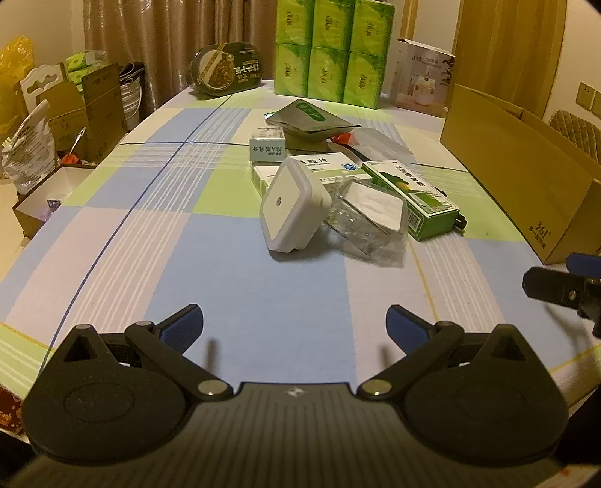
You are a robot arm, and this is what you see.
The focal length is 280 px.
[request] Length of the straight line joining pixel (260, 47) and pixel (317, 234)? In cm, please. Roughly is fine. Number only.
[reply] 142
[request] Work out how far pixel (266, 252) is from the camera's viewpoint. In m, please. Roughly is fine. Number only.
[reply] 0.24
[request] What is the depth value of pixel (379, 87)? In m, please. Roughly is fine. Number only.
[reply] 0.56
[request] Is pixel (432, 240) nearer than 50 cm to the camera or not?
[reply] yes
